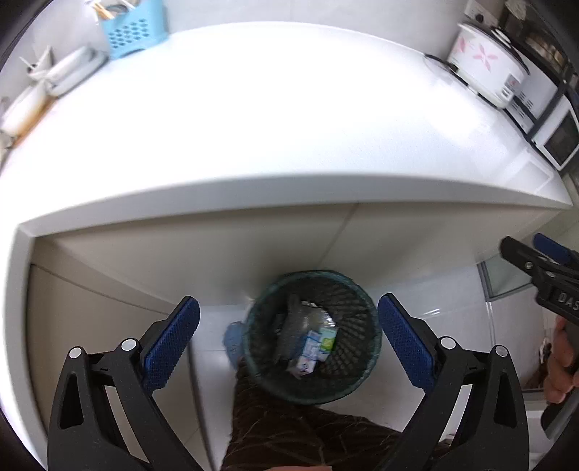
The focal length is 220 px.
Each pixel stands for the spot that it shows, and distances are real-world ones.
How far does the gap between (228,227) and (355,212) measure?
14.7cm

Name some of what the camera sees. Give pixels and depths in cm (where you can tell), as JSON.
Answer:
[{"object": "white counter", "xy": [282, 119], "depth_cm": 17.3}, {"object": "microwave", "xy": [558, 138]}, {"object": "blue utensil holder", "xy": [135, 24]}, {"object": "rice cooker", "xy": [488, 61]}, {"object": "dark green mesh waste basket", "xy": [365, 348]}]

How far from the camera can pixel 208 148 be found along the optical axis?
6.07 inches

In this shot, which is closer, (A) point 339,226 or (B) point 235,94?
(B) point 235,94

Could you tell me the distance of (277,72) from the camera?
0.21 meters

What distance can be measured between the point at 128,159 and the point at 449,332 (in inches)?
54.58

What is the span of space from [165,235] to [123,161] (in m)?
0.11

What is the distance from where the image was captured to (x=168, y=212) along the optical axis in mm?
161

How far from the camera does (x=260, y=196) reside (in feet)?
0.53

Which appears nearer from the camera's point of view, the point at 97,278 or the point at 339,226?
the point at 339,226

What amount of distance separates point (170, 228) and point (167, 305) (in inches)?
20.71

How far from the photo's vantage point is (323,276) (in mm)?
452

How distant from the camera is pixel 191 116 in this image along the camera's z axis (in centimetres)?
17.0

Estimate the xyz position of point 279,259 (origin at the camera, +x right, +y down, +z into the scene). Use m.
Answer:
(-0.014, 0.035, 0.367)

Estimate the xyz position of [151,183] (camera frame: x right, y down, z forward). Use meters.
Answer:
(-0.100, -0.040, 0.138)

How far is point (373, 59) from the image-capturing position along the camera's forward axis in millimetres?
280

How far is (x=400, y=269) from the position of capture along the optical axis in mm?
586

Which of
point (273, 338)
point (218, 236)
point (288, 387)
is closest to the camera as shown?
point (218, 236)
